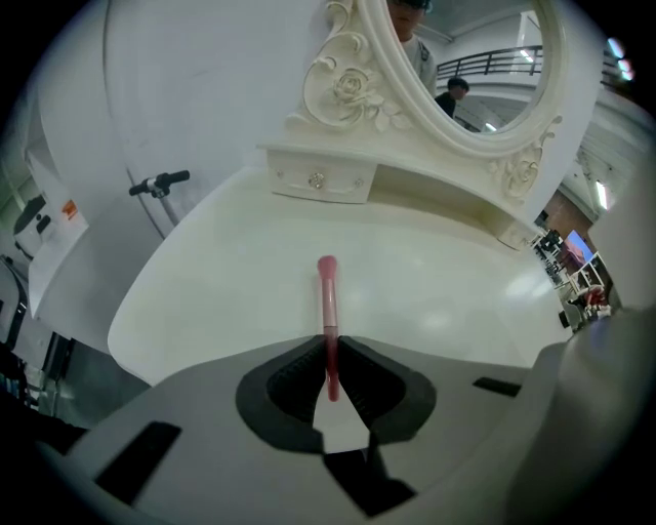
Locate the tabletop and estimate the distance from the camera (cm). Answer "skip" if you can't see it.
<442, 297>, 16.5 centimetres
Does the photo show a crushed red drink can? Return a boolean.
False
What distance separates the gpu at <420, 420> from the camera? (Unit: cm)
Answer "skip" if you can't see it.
skip
